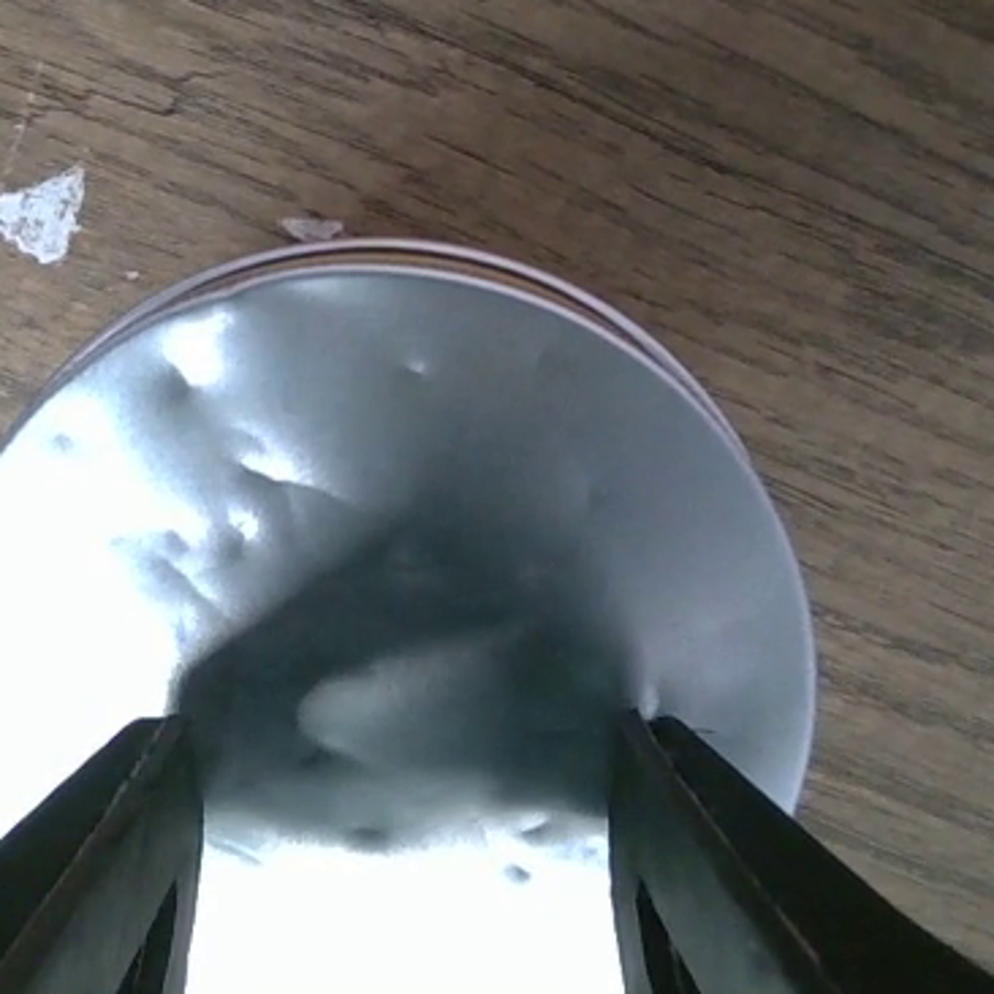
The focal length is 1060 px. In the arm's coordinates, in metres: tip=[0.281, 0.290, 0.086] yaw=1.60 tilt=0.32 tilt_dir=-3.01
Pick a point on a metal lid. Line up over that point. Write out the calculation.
Metal lid: at (376, 506)
Spot straight below the gripper: (404, 770)
Gap right in the image ≈ -0.003 m
Gap up in the image ≈ 0.025 m
Image right, in the arm's axes = (cos(yaw), sin(yaw)) = (cos(1.60), sin(1.60)) = (-0.029, 1.000)
Image up, in the arm's axes = (-sin(yaw), cos(yaw)) = (-1.000, -0.029)
Move = gap right × image right + gap up × image up = -0.003 × (-0.029, 1.000) + 0.025 × (-1.000, -0.029) = (-0.025, -0.004) m
Target = tip + move = (0.281, 0.290) + (-0.025, -0.004) = (0.256, 0.286) m
Distance to move = √((-0.025)² + (-0.004)²) = 0.025 m
Lined up to begin with (within 0.02 m)? 0.025 ≥ 0.02, so no
